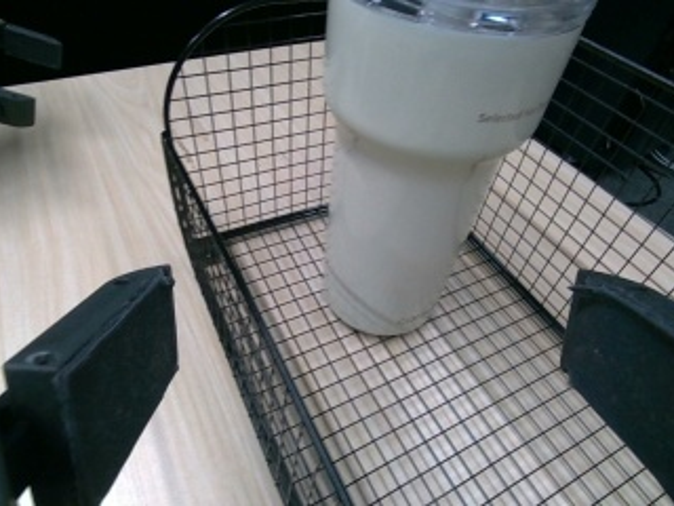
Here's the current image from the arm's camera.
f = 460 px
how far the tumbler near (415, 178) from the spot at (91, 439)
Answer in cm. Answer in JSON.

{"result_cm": 15.9}

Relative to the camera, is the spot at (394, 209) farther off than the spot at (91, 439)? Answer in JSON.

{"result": true}

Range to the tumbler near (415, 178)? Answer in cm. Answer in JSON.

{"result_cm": 19.5}

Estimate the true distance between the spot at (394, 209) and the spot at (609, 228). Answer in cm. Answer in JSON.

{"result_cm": 27.9}

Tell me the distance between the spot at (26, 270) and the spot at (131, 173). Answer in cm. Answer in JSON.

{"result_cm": 12.1}

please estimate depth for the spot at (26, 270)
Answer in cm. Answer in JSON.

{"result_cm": 30.6}

